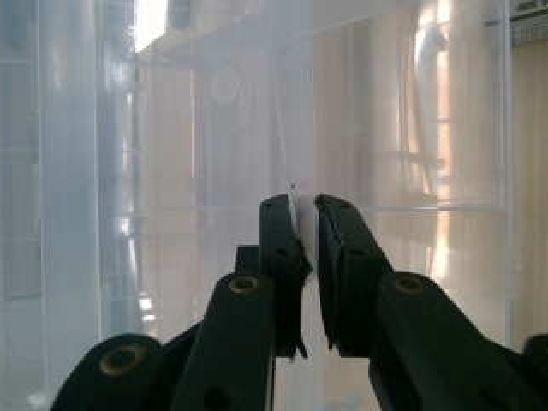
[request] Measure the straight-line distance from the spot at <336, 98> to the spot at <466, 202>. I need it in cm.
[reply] 11.6 cm
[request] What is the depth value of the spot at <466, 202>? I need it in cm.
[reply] 23.9 cm
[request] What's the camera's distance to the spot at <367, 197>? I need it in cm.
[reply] 26.9 cm
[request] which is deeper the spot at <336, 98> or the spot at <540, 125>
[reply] the spot at <336, 98>
